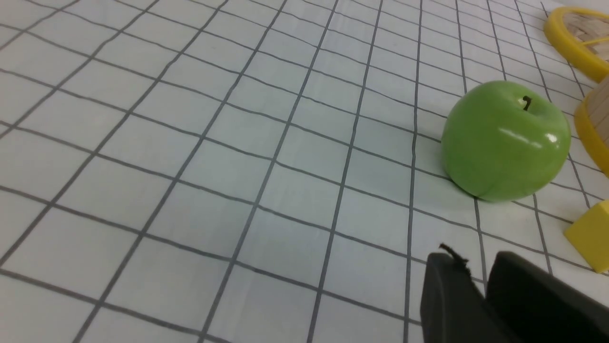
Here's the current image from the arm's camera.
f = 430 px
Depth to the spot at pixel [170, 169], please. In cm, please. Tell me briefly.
From the viewpoint of this photo, the spot at pixel [170, 169] is 24.9 cm away.

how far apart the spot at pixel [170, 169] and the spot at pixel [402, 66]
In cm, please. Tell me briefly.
distance from the spot at pixel [170, 169] to the spot at pixel [402, 66] is roughly 24.5 cm

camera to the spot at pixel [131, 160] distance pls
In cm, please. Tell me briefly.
From where the picture was taken, the spot at pixel [131, 160] is about 24.6 cm away.

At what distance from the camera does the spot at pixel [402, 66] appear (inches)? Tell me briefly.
The distance between the lens and the spot at pixel [402, 66] is 15.7 in.

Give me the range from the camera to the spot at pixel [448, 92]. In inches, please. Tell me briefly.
The estimated depth of the spot at pixel [448, 92] from the camera is 15.3 in.

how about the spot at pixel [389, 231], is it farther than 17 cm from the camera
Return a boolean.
true

